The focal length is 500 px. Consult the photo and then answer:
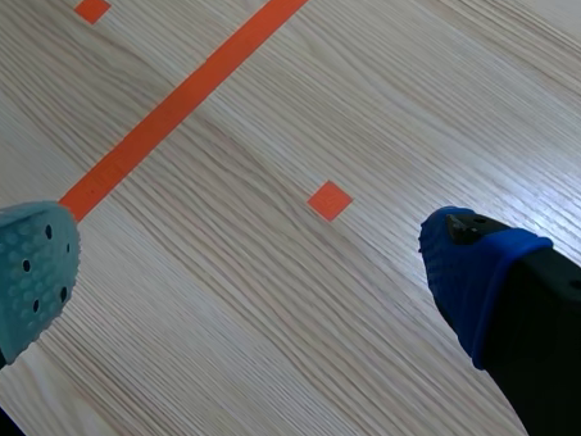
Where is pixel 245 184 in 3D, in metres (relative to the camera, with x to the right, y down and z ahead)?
(-0.027, -0.021, 0.309)

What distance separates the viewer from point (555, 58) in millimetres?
329

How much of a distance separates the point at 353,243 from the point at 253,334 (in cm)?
7.8

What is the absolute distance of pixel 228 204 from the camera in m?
0.30

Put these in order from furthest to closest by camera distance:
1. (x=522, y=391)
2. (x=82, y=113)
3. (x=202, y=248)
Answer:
(x=82, y=113)
(x=202, y=248)
(x=522, y=391)

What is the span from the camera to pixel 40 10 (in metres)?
0.35

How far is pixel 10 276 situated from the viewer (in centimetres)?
9.7

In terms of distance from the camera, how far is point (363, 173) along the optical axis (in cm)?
30.9

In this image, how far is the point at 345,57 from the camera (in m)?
0.33

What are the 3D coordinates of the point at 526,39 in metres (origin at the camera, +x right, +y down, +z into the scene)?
(0.160, -0.121, 0.334)

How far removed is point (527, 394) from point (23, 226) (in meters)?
0.10

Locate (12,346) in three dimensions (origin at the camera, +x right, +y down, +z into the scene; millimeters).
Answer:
(-56, 26, 100)

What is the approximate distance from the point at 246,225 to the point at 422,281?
108mm

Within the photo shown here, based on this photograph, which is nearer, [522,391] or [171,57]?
[522,391]

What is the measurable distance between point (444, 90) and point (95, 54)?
234 millimetres

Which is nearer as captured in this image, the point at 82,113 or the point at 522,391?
the point at 522,391

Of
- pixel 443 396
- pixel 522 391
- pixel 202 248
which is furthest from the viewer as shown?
pixel 202 248

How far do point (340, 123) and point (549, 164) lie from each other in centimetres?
13.2

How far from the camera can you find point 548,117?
31.7 centimetres

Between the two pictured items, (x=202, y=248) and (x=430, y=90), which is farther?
(x=430, y=90)

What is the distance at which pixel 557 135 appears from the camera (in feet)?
1.03

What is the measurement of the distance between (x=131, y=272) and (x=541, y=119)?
27.2 cm

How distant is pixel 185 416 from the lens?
0.891 ft
